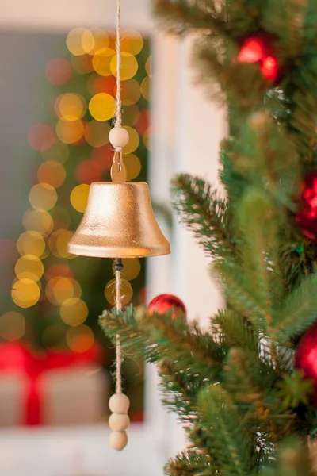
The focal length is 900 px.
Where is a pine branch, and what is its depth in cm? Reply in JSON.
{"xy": [204, 214], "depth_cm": 56.9}
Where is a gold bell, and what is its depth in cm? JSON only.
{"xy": [119, 224], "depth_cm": 67.2}
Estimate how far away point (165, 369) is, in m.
0.557
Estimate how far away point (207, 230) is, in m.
0.573
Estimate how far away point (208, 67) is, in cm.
49.3
